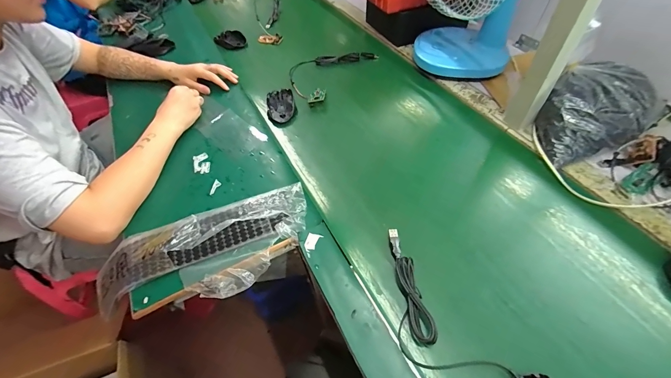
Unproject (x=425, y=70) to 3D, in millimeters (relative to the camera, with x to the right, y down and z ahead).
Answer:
(218, -287, 739)

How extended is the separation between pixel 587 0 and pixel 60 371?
124.2cm

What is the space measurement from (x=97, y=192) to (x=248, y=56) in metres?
0.541

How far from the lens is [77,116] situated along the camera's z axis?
1181 millimetres

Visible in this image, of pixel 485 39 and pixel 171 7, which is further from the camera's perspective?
pixel 171 7

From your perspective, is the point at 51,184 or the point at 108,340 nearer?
the point at 51,184

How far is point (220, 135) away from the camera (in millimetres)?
634

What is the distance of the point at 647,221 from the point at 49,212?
0.882m

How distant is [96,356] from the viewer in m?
0.723

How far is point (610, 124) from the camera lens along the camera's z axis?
514 millimetres

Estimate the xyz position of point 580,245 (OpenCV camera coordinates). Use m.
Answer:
(0.358, 0.082, 0.447)

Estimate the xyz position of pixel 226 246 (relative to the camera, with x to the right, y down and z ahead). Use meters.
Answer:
(-0.168, 0.088, 0.473)

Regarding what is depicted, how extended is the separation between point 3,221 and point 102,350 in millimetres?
353

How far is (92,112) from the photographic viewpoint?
4.047 feet

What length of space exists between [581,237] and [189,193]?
0.641 meters

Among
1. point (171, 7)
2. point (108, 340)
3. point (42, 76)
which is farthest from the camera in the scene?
point (171, 7)

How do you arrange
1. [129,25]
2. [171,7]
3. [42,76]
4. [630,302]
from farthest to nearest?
[171,7] > [129,25] > [42,76] > [630,302]

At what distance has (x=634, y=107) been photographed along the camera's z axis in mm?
513

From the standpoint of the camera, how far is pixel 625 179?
0.503 meters

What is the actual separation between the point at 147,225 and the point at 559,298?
634 mm

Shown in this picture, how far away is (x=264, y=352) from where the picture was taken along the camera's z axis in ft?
3.541

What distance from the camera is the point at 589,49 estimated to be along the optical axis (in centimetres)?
55.8

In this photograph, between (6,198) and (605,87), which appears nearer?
(6,198)
